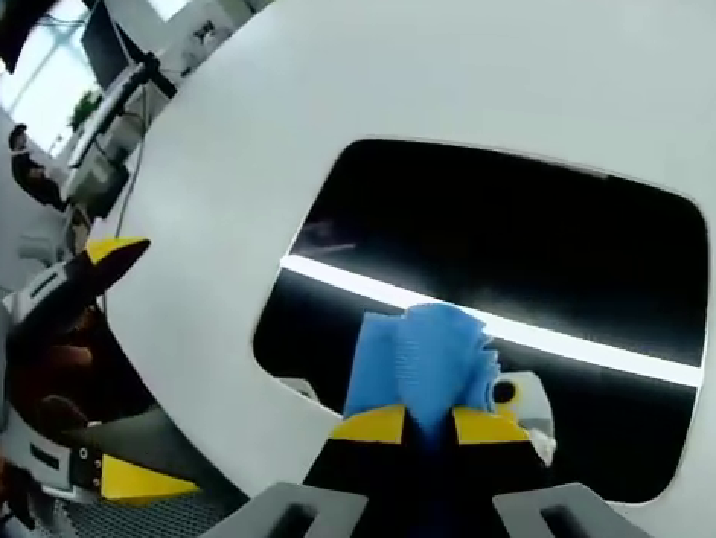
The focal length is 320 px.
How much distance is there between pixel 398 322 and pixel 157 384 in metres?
0.22

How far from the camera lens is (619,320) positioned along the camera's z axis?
0.334 feet

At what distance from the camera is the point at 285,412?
15.7 centimetres

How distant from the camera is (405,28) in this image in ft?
0.88

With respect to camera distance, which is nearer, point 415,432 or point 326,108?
point 415,432

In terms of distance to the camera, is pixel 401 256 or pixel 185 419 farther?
pixel 185 419

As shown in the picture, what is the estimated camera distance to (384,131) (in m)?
0.21

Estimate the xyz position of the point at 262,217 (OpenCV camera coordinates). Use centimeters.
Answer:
(-7.0, -3.7, 22.4)

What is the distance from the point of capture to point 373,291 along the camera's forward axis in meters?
0.16

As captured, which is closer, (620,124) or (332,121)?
(620,124)

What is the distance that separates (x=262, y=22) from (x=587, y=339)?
776 mm

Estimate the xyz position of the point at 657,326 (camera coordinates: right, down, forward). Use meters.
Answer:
(0.127, 0.027, 0.091)

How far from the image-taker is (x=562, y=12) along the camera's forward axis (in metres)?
0.20

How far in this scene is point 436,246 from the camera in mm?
153

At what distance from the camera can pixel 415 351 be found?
0.11m

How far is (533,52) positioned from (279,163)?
227 mm

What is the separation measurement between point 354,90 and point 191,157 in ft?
0.71

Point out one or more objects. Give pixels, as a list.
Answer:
- mirror [518,273]
